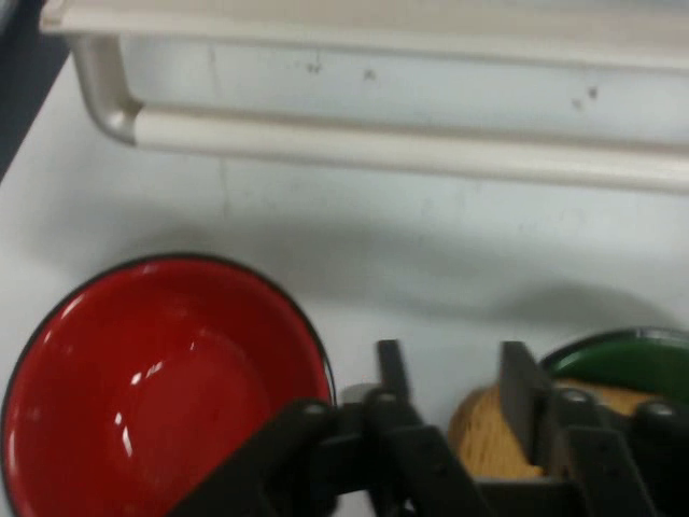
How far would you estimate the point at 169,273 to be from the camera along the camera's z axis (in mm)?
320

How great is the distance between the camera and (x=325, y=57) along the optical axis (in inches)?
15.57

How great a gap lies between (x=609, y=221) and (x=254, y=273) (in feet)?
0.659

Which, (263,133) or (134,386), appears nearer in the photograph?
(263,133)

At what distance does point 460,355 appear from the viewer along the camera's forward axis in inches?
13.94

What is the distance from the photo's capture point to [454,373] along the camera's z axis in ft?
1.154

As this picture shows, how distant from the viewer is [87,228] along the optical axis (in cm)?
38.4

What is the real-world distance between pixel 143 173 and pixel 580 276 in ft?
0.848

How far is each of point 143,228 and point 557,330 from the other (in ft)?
0.790

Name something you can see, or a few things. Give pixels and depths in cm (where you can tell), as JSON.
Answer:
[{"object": "empty red bowl", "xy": [162, 387], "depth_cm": 34.8}, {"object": "green plate", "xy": [624, 362]}]

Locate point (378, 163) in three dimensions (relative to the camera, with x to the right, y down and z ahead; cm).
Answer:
(1.3, -3.6, 24.7)

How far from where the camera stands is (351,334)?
36.1 centimetres

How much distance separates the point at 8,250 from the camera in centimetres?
38.3

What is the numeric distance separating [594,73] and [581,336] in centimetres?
15.5

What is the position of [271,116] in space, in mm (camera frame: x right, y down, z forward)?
(-28, -54, 247)

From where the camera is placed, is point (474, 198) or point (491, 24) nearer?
point (491, 24)

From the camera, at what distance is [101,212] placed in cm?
38.6
